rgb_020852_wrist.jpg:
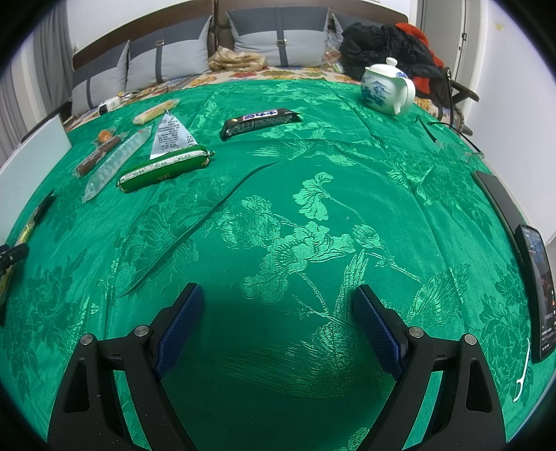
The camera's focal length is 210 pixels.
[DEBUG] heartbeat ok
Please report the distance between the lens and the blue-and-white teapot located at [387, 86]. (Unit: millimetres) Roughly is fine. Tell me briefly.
The camera is 259 millimetres from the blue-and-white teapot located at [387, 86].
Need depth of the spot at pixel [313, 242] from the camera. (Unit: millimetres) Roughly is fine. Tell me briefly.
Estimated at 140 millimetres.
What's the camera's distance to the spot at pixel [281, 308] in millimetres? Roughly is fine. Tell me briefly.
Maybe 113 millimetres.
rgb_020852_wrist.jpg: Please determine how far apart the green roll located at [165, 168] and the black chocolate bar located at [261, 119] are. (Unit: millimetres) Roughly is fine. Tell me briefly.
126 millimetres or so.
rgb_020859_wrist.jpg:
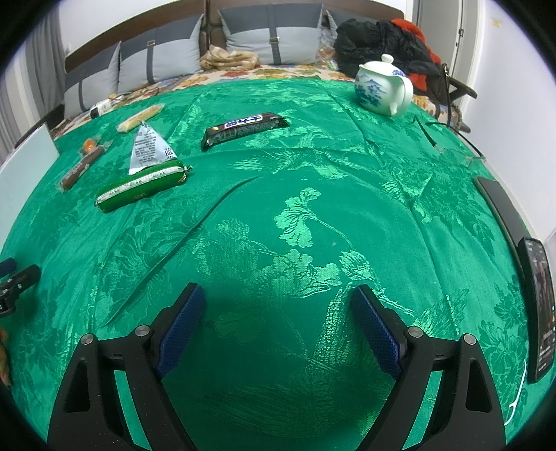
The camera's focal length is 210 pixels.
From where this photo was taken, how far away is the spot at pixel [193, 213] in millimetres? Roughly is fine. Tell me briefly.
Estimated at 155 millimetres.
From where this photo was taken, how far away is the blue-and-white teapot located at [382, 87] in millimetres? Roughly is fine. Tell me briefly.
Approximately 245 millimetres.
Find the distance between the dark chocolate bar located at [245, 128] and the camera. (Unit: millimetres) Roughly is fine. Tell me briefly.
218 millimetres from the camera.
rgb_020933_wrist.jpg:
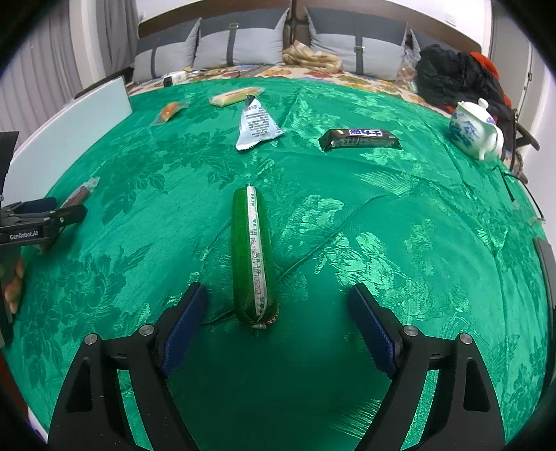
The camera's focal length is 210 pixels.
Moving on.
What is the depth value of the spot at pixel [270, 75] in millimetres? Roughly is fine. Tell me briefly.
I'd estimate 730 millimetres.
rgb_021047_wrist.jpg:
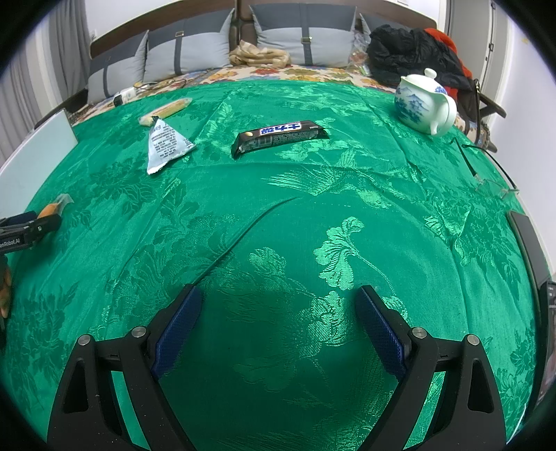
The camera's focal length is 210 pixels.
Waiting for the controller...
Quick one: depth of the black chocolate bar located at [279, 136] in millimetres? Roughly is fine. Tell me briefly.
The depth is 200 millimetres.
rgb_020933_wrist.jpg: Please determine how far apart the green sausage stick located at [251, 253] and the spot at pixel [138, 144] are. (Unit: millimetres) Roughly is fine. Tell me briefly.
Estimated: 266 millimetres.
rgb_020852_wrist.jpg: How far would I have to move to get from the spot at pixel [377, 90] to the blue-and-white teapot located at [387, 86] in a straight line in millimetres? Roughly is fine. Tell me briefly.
21 millimetres or so.
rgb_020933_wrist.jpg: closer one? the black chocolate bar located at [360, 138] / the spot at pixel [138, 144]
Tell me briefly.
The black chocolate bar located at [360, 138], it seems.
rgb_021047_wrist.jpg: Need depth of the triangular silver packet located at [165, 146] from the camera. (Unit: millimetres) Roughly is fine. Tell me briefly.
181 millimetres, roughly.
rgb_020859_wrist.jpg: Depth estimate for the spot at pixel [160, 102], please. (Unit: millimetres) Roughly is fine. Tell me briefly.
356 millimetres or so.
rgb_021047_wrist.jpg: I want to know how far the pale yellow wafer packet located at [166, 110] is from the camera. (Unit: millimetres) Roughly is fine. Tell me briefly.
I'd estimate 283 millimetres.
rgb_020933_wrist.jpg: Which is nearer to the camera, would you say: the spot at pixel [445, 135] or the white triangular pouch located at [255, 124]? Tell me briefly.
The white triangular pouch located at [255, 124] is closer.
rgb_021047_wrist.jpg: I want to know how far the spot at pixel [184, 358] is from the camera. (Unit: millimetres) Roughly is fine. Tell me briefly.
94 millimetres from the camera.
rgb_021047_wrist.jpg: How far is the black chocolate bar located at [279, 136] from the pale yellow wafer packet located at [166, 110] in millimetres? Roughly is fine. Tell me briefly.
About 228 millimetres apart.
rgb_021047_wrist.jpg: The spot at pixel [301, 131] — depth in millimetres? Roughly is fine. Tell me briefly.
Roughly 204 millimetres.
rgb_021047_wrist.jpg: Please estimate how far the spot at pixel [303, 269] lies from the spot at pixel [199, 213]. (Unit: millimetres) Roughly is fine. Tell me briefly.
The distance is about 87 millimetres.
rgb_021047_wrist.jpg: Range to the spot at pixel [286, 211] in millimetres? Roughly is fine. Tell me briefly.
I'd estimate 154 millimetres.
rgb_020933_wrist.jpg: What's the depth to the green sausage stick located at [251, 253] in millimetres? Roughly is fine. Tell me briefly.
Depth: 110 millimetres.
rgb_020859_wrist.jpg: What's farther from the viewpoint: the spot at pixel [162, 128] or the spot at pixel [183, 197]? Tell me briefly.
Farther: the spot at pixel [162, 128]
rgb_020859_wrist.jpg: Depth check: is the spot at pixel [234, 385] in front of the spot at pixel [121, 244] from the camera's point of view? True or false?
true
